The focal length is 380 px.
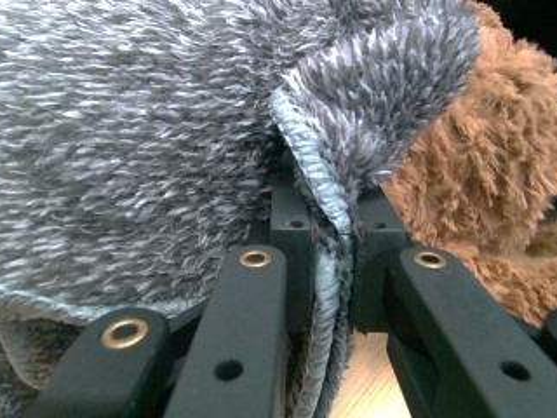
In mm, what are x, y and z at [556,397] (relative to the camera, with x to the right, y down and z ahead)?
(34, 23, 45)

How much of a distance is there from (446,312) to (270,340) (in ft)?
0.093

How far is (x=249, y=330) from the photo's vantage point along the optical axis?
5.9 centimetres

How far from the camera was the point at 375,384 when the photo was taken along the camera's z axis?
0.573 feet

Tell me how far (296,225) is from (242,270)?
17 millimetres

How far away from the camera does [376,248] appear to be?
0.265 feet

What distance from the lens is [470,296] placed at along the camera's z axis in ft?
0.206

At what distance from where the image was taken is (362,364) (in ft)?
0.589

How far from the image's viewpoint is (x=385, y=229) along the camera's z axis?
0.081 meters

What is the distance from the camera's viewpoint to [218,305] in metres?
0.064

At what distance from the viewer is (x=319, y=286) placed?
8.5 cm

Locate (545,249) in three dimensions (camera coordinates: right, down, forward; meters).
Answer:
(0.184, 0.028, 0.248)

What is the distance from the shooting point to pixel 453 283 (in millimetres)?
67

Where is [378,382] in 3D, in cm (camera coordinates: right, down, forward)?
(4.7, 8.2, 17.6)

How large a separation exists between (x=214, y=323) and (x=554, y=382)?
4.8 cm
